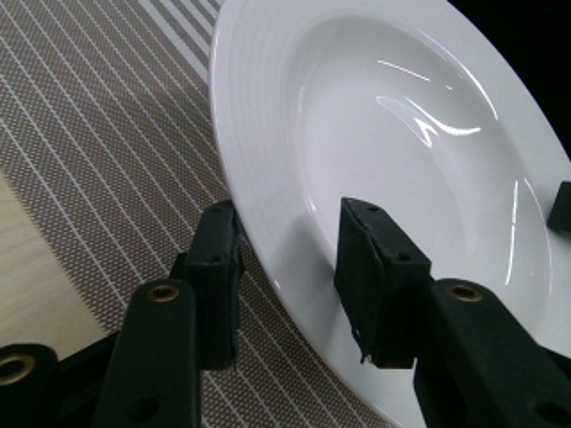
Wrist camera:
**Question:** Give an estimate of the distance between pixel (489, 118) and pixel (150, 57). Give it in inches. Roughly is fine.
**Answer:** 9 inches

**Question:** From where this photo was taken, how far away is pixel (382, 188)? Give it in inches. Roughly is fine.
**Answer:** 7 inches

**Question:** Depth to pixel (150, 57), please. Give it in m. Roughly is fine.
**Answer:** 0.26 meters

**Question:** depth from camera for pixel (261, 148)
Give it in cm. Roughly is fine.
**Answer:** 11 centimeters

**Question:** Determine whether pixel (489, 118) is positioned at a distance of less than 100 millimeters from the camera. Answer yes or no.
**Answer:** No

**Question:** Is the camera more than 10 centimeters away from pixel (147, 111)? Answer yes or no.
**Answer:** Yes

